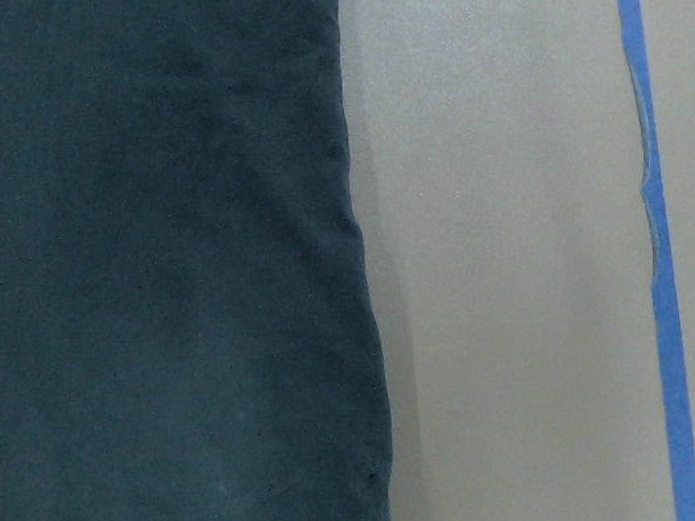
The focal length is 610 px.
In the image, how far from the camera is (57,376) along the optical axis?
0.25 m

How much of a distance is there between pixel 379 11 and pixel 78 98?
139 mm

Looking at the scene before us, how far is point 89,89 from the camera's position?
10.46 inches

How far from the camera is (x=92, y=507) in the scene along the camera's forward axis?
0.24 metres

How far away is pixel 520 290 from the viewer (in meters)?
0.25

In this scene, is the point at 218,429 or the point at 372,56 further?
the point at 372,56

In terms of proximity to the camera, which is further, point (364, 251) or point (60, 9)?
point (60, 9)

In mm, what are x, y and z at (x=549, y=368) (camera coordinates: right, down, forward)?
(81, 43, 247)

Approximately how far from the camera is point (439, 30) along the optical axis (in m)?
0.27

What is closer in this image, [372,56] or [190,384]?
[190,384]

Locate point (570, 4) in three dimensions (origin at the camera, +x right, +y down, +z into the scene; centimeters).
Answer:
(9.9, -11.4, 26.9)

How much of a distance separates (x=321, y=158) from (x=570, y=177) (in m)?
0.10

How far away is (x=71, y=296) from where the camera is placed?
25.3 centimetres

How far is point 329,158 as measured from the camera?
0.839 feet

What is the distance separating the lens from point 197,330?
0.25 meters

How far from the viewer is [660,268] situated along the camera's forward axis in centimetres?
25.1

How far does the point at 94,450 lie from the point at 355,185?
151 mm

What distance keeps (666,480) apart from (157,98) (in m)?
0.26

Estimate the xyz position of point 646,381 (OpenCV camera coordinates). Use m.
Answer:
(0.119, 0.048, 0.245)

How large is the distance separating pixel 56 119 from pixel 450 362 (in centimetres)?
19.9
